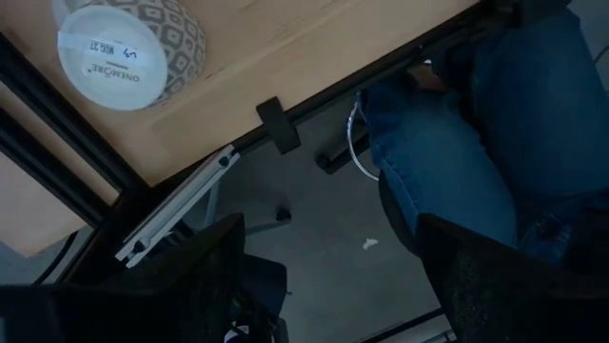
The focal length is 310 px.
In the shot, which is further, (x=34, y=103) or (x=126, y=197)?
(x=126, y=197)

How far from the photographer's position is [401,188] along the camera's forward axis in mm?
559

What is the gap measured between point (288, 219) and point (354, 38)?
3.682 ft

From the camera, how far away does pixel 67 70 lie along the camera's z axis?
0.626 feet

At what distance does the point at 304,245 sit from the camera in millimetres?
1502

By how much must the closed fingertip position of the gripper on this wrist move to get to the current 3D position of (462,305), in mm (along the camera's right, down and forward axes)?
(31, 15, -29)

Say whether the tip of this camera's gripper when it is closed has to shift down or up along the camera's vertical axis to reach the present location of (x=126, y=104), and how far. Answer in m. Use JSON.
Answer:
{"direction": "up", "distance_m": 0.066}

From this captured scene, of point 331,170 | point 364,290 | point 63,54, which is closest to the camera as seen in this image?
point 63,54

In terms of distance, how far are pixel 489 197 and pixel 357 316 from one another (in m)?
1.514

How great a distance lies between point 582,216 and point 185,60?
63.8 centimetres

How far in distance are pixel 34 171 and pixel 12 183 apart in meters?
0.047

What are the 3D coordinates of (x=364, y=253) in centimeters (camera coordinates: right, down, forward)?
(29.8, 40.7, 158.2)

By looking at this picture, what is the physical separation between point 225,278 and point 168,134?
275mm

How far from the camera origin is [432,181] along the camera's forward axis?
0.534m

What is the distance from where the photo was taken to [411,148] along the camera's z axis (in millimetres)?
535

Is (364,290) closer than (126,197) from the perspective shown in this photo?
No

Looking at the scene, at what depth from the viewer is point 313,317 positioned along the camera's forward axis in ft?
5.841

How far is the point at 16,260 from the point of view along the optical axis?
37.2cm

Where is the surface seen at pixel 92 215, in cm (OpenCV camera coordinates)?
(-23.2, 4.5, 33.1)

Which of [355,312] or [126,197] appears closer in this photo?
[126,197]

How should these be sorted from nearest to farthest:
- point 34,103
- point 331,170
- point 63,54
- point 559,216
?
point 63,54 → point 34,103 → point 559,216 → point 331,170

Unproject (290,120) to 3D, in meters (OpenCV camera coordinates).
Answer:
(-0.018, -0.059, 0.336)

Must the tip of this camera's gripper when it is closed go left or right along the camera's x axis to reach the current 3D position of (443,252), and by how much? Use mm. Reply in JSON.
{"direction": "right", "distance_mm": 30}

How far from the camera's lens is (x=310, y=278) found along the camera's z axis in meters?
1.624

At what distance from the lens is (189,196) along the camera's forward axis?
30.5 cm

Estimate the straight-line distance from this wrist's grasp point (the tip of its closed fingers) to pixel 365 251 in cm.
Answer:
154.0

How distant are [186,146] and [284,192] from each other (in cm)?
101.1
